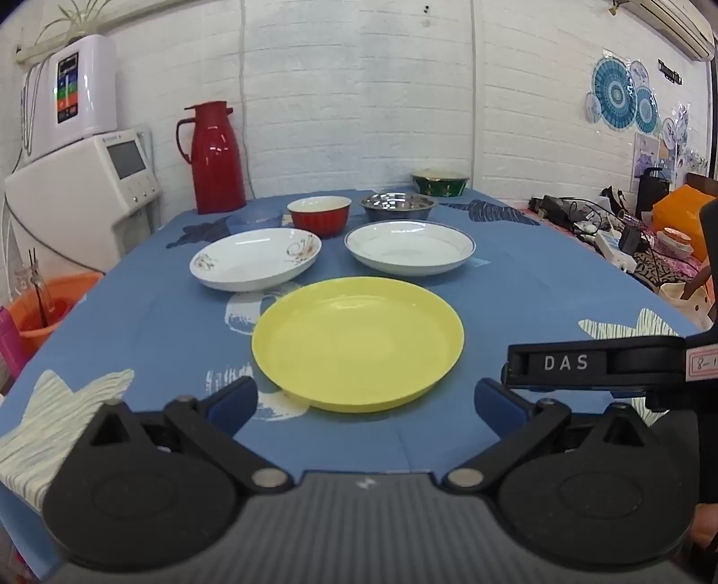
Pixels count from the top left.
Depth of the spot at pixel column 286, row 130 from the viewer in cm? Roughly is fine.
Answer: About 82 cm
Pick the farther one: the spot at pixel column 407, row 397 or the spot at pixel column 637, row 309.
Answer: The spot at pixel column 637, row 309
How far away does the spot at pixel column 620, row 451 sit from the point where this was shot in cm? Roughly is fine.
Answer: About 6 cm
Depth of the spot at pixel column 128, row 98 from the viewer in cm? Roughly is fine.
Answer: About 65 cm
Find the depth of the spot at pixel column 583, row 272. (Unit: cm) Roughly is fine.
Answer: About 43 cm
what is distance of the spot at pixel column 221, row 309 to the camera
(Unit: cm) Roughly is fine.
Answer: About 35 cm
